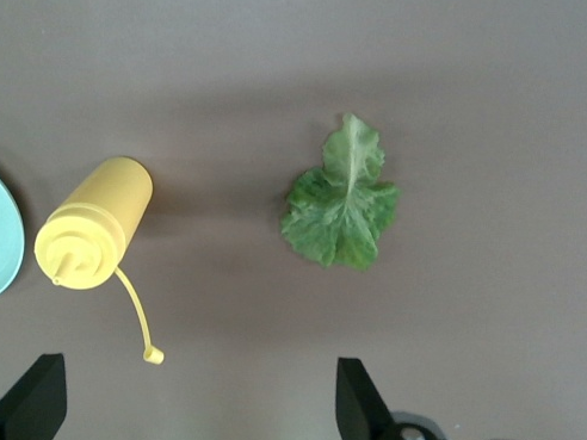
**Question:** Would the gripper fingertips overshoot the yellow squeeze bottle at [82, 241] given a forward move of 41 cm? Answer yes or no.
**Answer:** yes

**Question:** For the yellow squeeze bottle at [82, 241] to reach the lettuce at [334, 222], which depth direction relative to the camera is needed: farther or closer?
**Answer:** farther

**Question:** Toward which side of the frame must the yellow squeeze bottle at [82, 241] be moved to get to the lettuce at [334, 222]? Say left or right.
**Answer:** right

